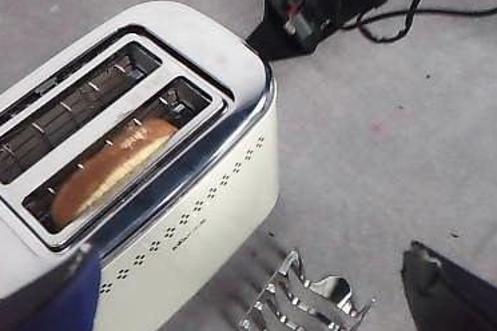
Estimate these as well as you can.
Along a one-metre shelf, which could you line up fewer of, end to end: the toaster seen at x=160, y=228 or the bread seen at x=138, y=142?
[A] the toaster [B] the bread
A
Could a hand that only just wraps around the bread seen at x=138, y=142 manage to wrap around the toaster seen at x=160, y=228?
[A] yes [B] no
B
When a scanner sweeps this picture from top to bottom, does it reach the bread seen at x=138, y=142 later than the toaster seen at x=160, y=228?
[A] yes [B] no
B
